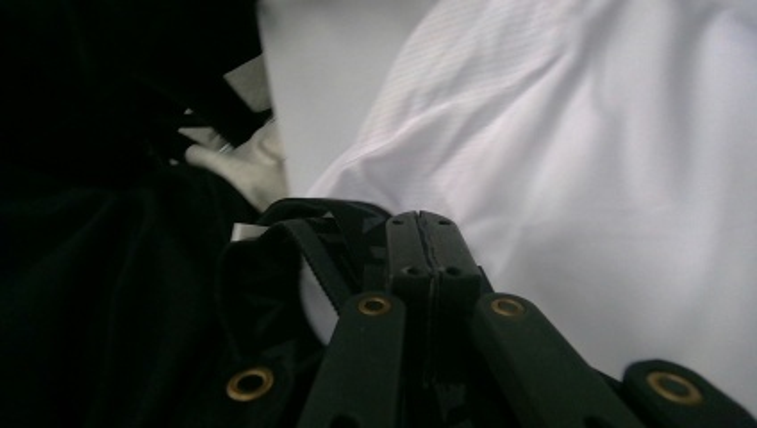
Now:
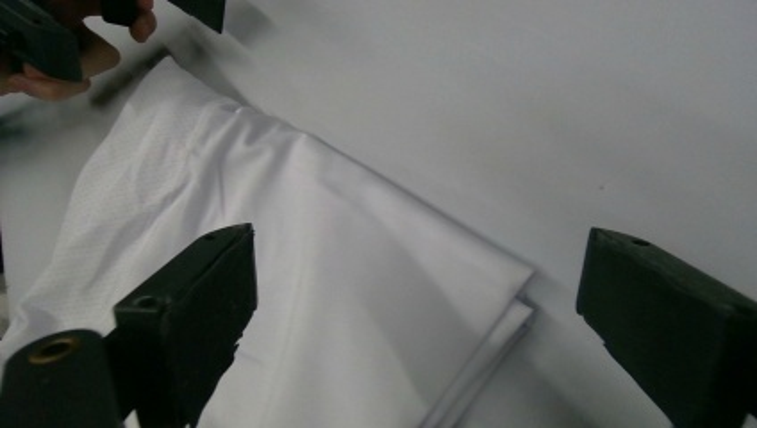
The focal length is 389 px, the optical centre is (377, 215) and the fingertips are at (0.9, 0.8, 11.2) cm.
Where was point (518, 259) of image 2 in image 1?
out of view
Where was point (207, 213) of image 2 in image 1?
[572, 102]
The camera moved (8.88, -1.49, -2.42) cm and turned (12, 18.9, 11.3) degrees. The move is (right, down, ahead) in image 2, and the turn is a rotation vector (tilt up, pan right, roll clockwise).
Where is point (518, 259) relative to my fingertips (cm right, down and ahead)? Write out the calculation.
Match in image 1: out of view, so can't triangulate
Estimated depth ~ 13.2 cm
Right of the camera = (x - centre x) * depth / focal length = (518 - 377) * 13.2 / 389 = 4.8 cm
Down from the camera = (y - centre y) * depth / focal length = (259 - 215) * 13.2 / 389 = 1.5 cm
Offset = (right, down, depth) - fingertips = (4.8, 1.5, 13.2) - (0.9, 0.8, 11.2) = (3.9, 0.7, 2.0) cm
Between the fingers? no
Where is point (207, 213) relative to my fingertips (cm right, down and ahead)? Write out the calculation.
Match in image 1: (572, 102)
Lens distortion: small
Without the rotation = (572, 102) rotated by (-12, -18.9, -11.3) degrees = (411, 173)
Parallax in x = 411 - 207 = 204 px
Pixels from centre = 411 - 377 = 34 px
Depth = (focal length * move right - pixels from centre * move ahead) / parallax = (389 * 8.88 - 34 * (-2.42)) / 204 = (3454.32 - (-82.28)) / 204 = 3536.6 / 204 = 17.3 cm
Right of the camera = (x - centre x) * depth / focal length = (207 - 377) * 17.3 / 389 = -7.6 cm
Down from the camera = (y - centre y) * depth / focal length = (213 - 215) * 17.3 / 389 = -0.1 cm
Offset = (right, down, depth) - fingertips = (-7.6, -0.1, 17.3) - (0.9, 0.8, 11.2) = (-8.5, -0.9, 6.1) cm
Between the fingers? no
